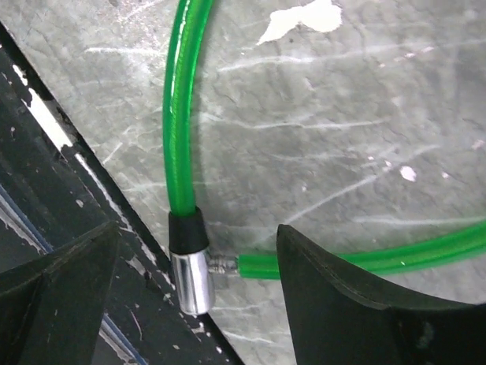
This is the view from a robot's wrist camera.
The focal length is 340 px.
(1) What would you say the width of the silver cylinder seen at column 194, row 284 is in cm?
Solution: 1.9
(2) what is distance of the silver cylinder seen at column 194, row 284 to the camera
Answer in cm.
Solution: 18.0
